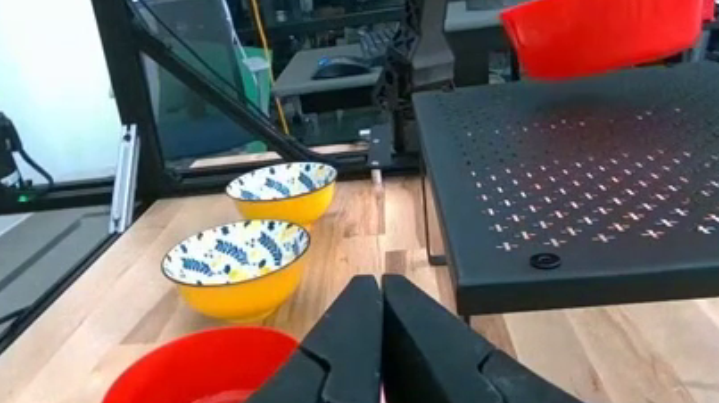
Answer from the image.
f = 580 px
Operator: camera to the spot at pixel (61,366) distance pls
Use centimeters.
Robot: 43.7cm
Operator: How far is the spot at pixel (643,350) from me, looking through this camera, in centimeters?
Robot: 38.5cm
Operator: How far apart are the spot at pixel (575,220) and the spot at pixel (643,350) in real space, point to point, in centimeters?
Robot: 21.6cm
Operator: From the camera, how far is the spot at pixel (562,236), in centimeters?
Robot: 20.7cm
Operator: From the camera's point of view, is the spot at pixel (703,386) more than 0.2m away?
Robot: Yes
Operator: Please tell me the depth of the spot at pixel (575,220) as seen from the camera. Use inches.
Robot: 8.6in
